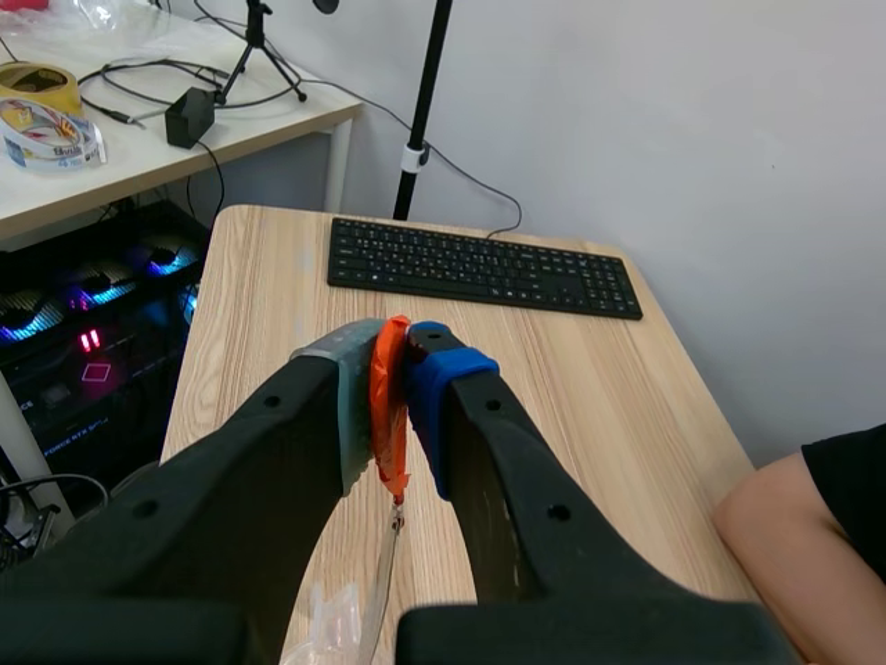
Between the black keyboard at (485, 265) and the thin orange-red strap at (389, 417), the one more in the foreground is the thin orange-red strap.
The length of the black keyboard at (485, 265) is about 0.411m.
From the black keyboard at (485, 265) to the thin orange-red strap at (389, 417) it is 0.597m.
